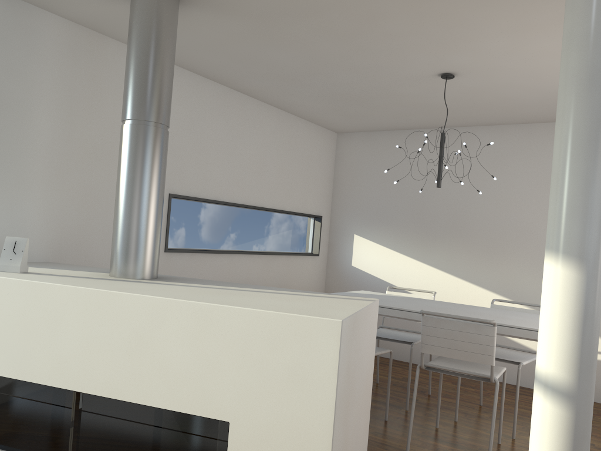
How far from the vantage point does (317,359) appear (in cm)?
167

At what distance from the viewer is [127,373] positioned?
188cm

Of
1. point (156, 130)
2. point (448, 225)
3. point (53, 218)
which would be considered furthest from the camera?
point (448, 225)

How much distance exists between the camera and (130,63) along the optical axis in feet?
7.81

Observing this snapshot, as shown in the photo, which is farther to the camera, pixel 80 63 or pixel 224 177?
pixel 224 177

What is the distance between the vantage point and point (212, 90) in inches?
153

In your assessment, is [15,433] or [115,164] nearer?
[15,433]

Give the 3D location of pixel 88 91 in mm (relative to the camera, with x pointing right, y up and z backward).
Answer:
(-1238, 862, -3037)

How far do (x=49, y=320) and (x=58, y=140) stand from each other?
4.33 ft

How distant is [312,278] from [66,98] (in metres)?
2.94

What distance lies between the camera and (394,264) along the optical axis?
500 centimetres

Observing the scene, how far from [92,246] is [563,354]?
263cm

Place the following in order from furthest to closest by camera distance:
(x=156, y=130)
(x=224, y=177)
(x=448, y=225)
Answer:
(x=448, y=225)
(x=224, y=177)
(x=156, y=130)

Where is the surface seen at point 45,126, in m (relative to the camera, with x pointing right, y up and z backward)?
(-1.39, 0.61, -2.84)

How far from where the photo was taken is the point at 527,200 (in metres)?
4.37

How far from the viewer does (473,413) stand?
3.52 m

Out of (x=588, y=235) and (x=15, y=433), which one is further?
(x=15, y=433)

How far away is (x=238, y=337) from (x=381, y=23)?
1.78 meters

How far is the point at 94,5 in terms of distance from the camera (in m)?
2.68

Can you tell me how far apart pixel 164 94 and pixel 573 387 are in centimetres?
201

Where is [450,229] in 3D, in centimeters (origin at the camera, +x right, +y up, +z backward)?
(136, 8, -472)

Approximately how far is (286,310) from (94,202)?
1.87 m

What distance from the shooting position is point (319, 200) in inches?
206
